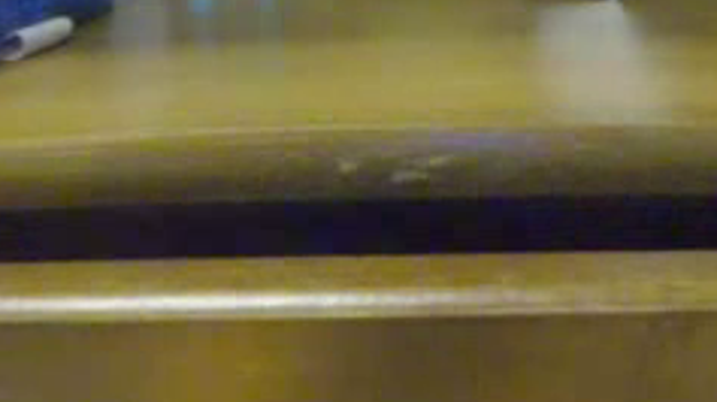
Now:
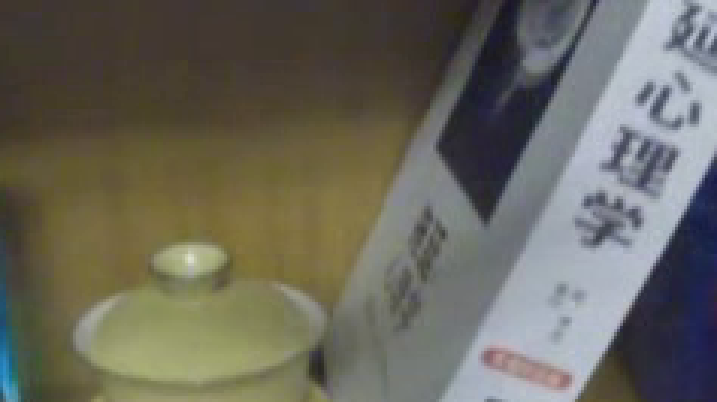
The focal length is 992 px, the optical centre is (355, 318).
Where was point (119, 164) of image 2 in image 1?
out of view
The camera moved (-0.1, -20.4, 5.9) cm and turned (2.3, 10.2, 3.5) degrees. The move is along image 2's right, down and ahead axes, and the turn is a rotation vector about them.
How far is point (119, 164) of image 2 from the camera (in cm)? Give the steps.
In image 1: out of view, so can't triangulate
Estimated depth ≈ 37.1 cm
